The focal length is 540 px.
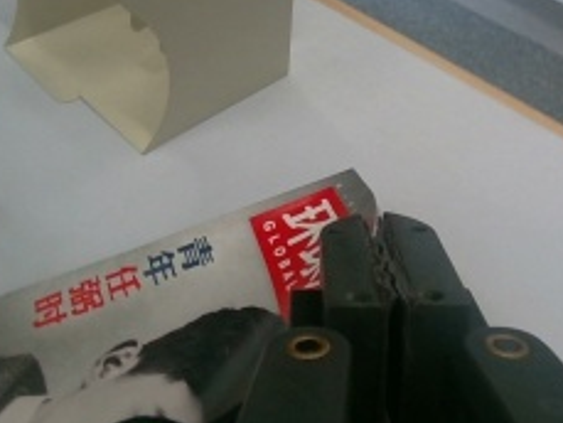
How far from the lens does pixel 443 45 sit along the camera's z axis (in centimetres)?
155.6

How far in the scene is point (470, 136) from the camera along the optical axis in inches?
15.62

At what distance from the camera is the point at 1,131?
1.260ft

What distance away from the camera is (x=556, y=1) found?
158.7 cm

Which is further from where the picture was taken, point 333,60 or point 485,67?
point 485,67

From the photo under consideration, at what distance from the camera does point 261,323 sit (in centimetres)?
28.6

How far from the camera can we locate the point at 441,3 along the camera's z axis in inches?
66.72

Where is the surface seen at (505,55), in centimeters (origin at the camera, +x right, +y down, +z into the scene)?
(66.3, -46.2, 154.3)

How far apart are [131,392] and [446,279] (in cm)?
21.9

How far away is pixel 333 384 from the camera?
6.4cm

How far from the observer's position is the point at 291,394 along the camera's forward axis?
6.2 centimetres

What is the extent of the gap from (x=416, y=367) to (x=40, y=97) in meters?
0.40

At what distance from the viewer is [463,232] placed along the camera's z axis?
0.34 m

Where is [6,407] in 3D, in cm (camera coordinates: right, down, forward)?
(-13.0, 9.3, 26.1)

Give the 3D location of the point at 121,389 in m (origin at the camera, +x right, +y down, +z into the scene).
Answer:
(-0.078, 0.088, 0.267)

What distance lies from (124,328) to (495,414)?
256 mm

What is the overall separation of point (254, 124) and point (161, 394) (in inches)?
8.14

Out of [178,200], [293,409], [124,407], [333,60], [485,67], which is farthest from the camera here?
[485,67]

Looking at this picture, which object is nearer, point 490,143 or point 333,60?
point 490,143

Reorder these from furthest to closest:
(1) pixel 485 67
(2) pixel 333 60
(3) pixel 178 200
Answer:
(1) pixel 485 67 → (2) pixel 333 60 → (3) pixel 178 200

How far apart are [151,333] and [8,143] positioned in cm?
18.4

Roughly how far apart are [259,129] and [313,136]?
40 mm
